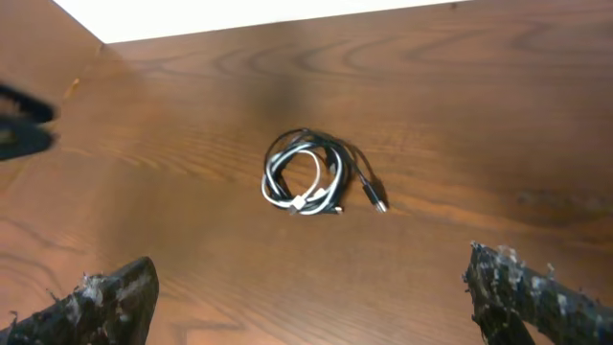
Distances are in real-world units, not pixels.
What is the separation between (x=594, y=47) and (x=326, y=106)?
33.4cm

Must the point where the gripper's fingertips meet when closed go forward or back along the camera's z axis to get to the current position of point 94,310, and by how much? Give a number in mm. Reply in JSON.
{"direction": "back", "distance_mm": 24}

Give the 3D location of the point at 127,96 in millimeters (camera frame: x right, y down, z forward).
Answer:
(-418, -178, 734)

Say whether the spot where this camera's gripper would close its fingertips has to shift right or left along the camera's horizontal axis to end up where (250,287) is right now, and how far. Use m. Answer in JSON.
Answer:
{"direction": "left", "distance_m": 0.069}

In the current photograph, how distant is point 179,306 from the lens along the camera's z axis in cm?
43.6

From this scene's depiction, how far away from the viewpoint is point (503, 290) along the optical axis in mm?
73

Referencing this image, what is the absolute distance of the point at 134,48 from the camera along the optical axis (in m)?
0.829

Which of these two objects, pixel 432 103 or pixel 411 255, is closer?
pixel 411 255

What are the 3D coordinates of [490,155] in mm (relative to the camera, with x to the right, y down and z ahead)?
(217, -18, 358)

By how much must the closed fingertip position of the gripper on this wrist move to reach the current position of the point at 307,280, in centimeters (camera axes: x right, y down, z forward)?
(0.5, 9.9, 28.5)

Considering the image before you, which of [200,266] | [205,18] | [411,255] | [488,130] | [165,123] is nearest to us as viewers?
[411,255]

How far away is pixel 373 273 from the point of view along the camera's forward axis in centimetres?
35.4

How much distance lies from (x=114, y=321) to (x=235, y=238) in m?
0.377

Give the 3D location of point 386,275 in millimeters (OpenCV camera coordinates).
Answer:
(93, 117, 348)

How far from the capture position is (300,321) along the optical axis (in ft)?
1.192

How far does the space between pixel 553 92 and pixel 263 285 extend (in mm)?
421

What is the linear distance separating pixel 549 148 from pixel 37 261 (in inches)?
33.81

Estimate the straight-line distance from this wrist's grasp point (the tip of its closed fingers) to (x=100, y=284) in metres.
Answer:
0.054

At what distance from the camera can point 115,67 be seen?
0.822m

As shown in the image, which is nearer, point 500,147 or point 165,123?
point 500,147

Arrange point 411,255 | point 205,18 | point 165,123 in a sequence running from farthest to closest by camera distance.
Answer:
point 205,18
point 165,123
point 411,255

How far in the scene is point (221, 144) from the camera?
540 mm

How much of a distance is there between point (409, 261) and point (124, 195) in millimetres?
517

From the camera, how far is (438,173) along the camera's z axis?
0.373 m

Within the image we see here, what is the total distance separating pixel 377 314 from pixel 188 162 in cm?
39.8

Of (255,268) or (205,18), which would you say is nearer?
(255,268)

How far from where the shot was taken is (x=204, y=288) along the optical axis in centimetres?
43.1
